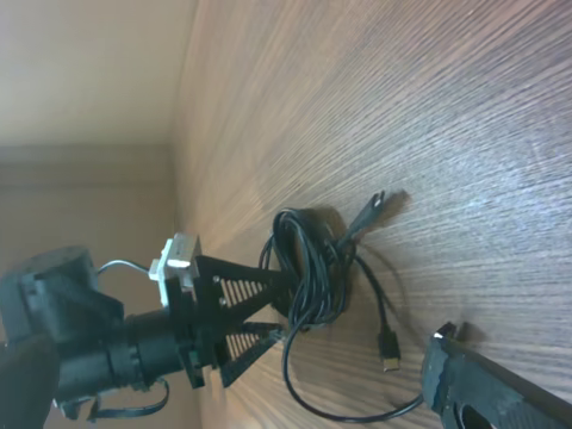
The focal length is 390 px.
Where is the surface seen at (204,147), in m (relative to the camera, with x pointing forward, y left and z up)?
(0.654, 0.141, 0.116)

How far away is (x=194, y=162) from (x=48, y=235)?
0.493 m

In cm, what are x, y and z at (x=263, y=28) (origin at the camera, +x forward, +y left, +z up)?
(37.5, 2.2, 18.2)

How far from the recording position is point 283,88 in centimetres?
34.7

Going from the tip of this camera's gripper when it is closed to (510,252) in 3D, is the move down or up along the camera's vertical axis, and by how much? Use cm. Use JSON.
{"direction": "up", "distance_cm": 1.9}

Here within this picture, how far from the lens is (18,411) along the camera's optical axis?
0.074 meters

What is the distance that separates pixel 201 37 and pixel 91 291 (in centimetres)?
46.8

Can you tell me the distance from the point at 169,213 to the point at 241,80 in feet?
2.166

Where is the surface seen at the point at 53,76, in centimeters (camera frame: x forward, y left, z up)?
(70.9, 45.6, 27.0)

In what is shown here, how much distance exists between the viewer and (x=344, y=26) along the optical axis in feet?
0.835

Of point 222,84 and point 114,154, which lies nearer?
point 222,84

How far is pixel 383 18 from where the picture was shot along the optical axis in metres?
0.221

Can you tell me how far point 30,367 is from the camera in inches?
3.01

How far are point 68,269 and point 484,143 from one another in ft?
0.911

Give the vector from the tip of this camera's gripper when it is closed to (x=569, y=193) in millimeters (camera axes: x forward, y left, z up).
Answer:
(50, -108, 42)

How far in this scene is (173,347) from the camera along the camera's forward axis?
30.1 centimetres

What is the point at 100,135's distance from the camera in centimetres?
95.5

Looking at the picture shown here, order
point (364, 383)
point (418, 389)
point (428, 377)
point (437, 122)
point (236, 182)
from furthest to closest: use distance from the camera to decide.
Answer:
point (236, 182) → point (364, 383) → point (418, 389) → point (437, 122) → point (428, 377)

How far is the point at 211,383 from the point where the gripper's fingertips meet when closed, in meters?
0.768

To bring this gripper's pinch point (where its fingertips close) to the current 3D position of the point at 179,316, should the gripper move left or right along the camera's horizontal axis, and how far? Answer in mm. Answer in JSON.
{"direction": "left", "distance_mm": 73}

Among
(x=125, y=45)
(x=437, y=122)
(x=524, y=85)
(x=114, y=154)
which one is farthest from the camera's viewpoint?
(x=114, y=154)

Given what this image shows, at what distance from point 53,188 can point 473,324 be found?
1.041 meters

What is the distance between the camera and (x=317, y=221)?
31.0cm

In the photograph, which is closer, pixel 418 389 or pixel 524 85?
pixel 524 85

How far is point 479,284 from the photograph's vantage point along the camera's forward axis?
0.181m

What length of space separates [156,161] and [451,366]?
1.052 meters

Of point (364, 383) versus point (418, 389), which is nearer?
point (418, 389)
